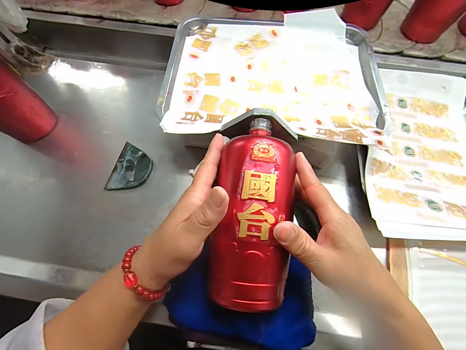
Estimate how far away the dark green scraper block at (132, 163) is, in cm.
36.4
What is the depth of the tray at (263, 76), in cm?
36.9
